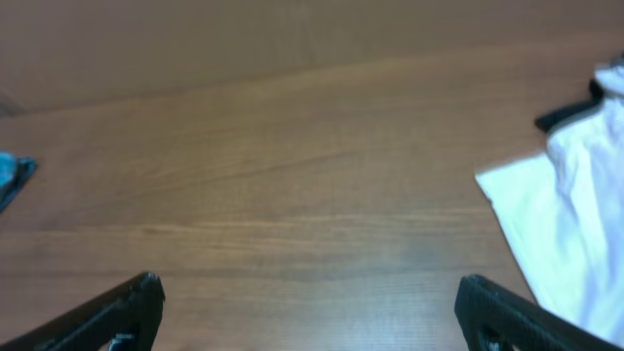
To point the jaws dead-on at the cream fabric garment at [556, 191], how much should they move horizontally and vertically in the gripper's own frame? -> 290 millimeters right, 101 millimeters down
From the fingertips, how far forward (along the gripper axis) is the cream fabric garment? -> 258 millimeters
